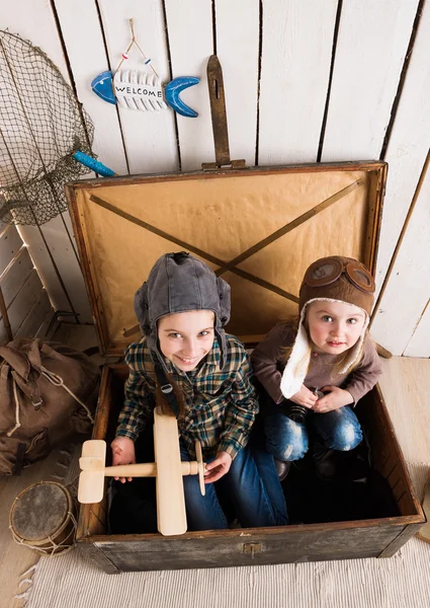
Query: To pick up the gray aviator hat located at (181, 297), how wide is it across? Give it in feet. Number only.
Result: 0.7
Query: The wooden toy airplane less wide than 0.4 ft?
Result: no
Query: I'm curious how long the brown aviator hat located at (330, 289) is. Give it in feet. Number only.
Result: 1.2
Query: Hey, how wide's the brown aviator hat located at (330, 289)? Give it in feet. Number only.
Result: 0.6
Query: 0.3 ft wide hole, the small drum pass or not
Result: no
